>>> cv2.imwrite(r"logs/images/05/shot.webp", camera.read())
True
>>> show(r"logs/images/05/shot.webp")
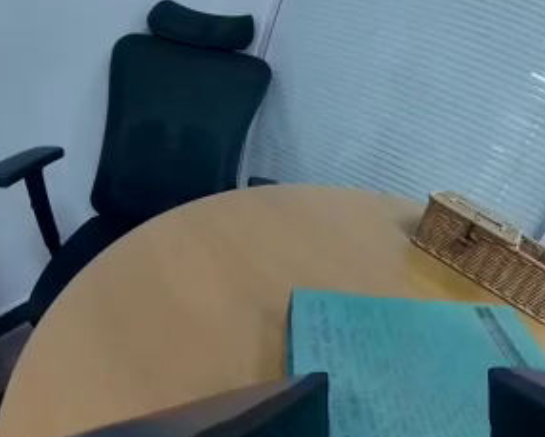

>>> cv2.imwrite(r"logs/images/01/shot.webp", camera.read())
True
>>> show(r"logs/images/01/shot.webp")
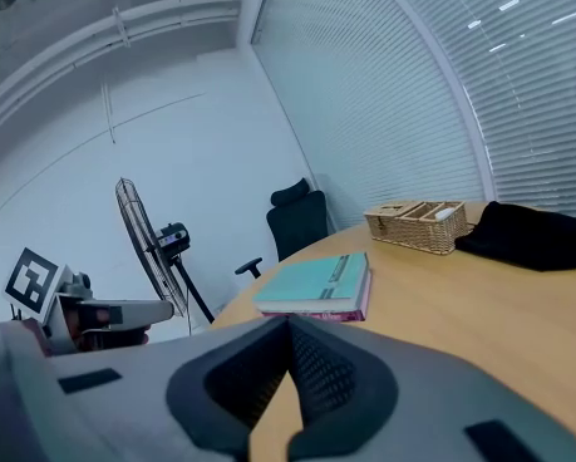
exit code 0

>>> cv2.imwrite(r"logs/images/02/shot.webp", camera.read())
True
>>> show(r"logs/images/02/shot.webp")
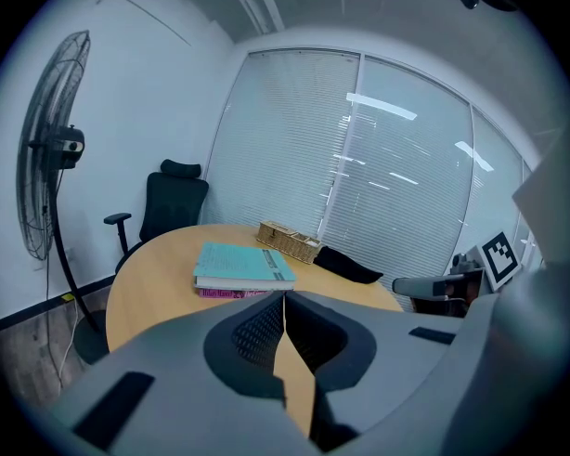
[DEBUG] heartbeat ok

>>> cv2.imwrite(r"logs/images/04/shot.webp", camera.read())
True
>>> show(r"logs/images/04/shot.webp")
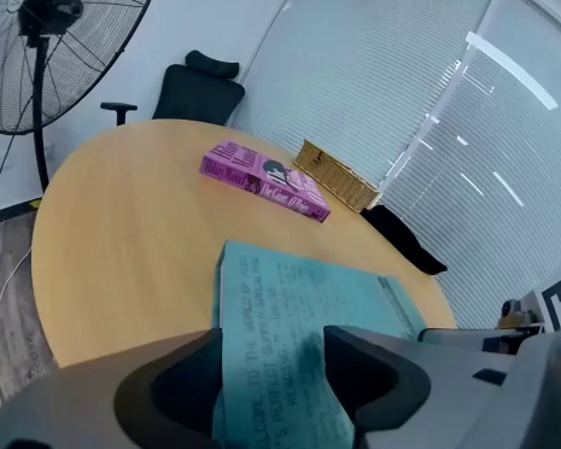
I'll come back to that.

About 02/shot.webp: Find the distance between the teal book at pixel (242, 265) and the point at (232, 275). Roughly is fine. approximately 0.05 metres
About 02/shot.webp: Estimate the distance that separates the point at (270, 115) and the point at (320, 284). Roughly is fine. approximately 1.15 metres
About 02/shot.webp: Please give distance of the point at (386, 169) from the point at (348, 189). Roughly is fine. approximately 0.29 metres
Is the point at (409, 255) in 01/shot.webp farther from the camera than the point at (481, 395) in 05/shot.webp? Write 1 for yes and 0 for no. 1
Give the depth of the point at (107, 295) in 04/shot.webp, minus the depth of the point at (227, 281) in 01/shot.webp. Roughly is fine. -1.36 metres
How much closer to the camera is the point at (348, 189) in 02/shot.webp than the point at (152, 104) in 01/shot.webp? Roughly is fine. 0.33 metres
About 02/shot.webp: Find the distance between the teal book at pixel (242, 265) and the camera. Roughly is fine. approximately 0.34 metres
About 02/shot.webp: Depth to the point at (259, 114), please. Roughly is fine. approximately 0.89 metres
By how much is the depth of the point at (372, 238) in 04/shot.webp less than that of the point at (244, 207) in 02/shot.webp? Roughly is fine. 0.61 metres
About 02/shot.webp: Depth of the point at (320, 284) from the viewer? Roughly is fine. approximately 0.47 metres
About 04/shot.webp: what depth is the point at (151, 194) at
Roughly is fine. approximately 0.18 metres
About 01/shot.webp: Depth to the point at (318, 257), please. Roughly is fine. approximately 0.68 metres
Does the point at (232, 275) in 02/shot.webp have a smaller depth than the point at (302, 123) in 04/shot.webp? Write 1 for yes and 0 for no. 1
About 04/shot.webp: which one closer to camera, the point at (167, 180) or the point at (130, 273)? the point at (130, 273)
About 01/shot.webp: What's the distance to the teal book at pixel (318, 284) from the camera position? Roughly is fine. approximately 0.38 metres
